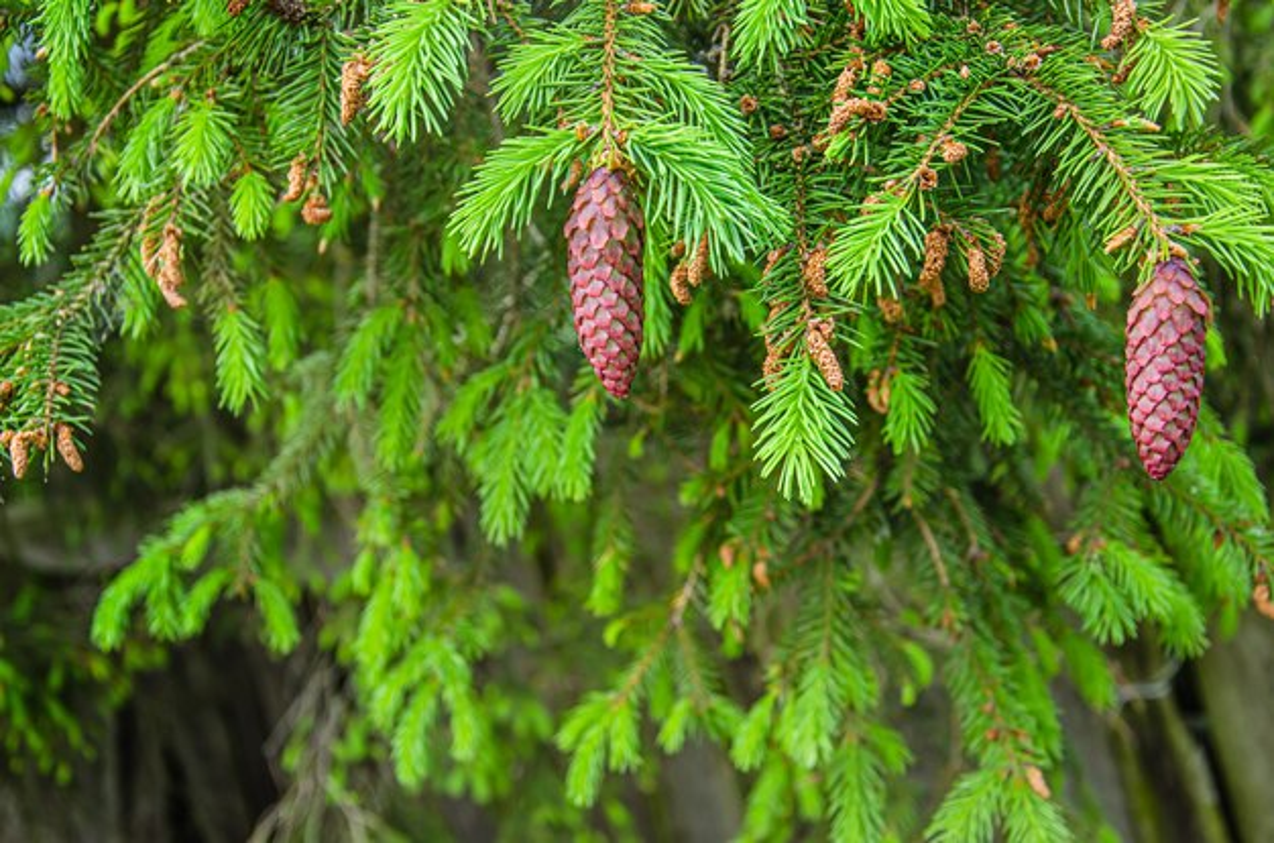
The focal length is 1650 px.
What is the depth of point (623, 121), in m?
0.548
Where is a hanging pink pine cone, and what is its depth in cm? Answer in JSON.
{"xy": [607, 275], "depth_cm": 53.3}
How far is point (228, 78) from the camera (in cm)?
66.3
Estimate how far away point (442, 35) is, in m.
0.570
